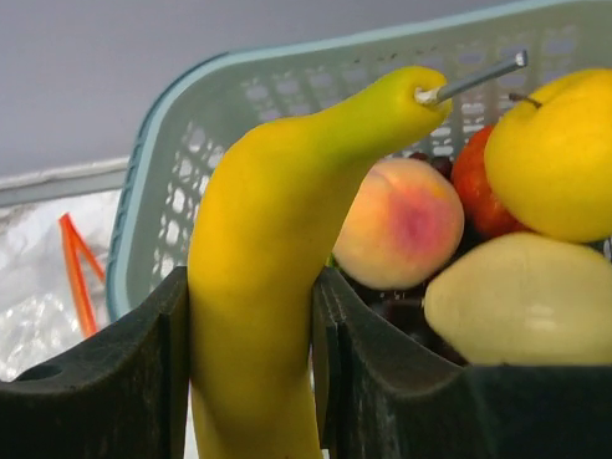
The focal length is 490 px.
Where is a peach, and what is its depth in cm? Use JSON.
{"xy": [401, 234], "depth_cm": 26.6}
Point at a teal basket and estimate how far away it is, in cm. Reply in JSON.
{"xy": [605, 26], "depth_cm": 23.4}
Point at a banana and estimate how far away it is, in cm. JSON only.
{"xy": [281, 190], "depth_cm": 11.6}
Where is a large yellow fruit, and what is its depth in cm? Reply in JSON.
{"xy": [577, 163], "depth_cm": 21.0}
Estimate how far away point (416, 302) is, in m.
0.277
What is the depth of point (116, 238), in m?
0.274
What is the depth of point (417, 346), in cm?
8.5
